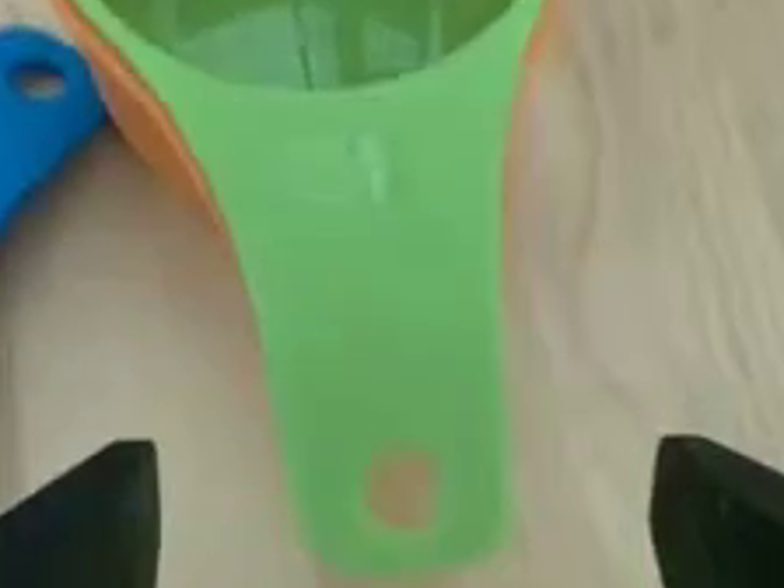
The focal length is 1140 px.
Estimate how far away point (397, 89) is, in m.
0.15
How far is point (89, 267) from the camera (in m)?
0.21
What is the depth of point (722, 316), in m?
0.20
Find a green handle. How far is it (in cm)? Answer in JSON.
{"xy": [351, 173], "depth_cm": 15.2}
